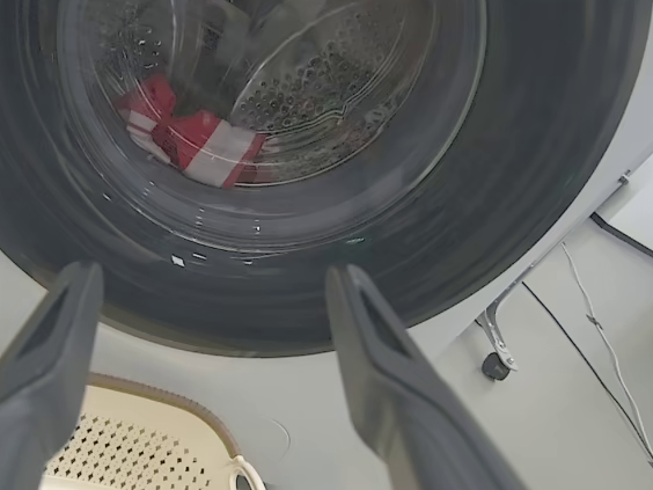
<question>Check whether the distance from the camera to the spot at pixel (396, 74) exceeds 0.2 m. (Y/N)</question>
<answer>Y</answer>
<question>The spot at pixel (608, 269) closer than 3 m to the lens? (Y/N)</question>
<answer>Y</answer>
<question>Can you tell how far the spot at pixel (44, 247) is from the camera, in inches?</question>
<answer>14.9 in</answer>
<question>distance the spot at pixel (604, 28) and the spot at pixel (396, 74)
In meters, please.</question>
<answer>0.137 m</answer>
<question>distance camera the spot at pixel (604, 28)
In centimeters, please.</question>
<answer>35.2 cm</answer>
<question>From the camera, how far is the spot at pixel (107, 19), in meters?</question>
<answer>0.370 m</answer>
